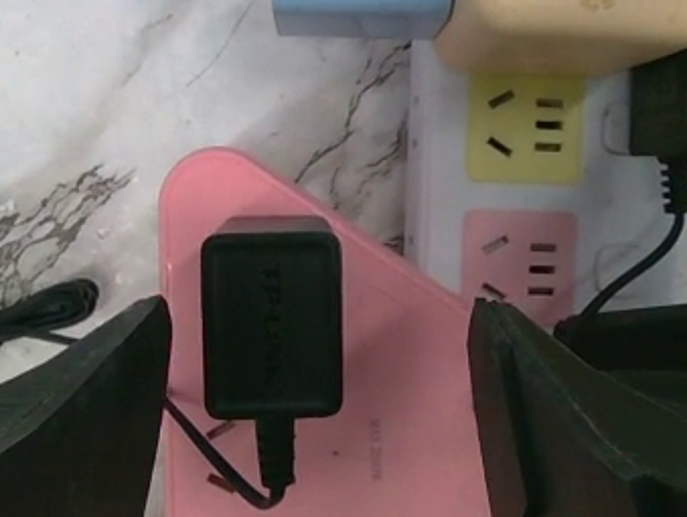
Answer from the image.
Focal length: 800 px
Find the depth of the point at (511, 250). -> About 22.9 centimeters from the camera.
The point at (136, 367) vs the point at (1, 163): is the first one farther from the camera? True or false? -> false
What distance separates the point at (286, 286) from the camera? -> Looks like 15.3 centimeters.
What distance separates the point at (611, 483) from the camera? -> About 7.6 centimeters.
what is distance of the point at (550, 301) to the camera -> Maybe 23.1 centimeters.
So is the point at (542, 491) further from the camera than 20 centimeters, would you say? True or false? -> false
